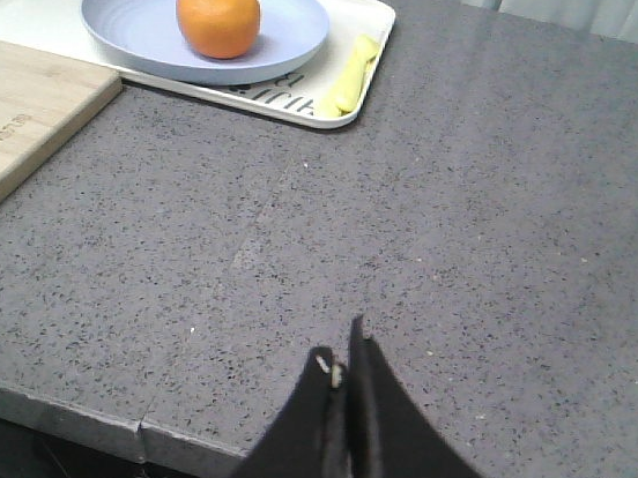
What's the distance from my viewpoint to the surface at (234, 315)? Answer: From the lens, the surface at (234, 315) is about 0.328 meters away.
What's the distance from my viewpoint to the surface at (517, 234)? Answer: From the lens, the surface at (517, 234) is about 0.406 meters away.
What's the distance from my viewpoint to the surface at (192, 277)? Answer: From the lens, the surface at (192, 277) is about 0.345 meters away.
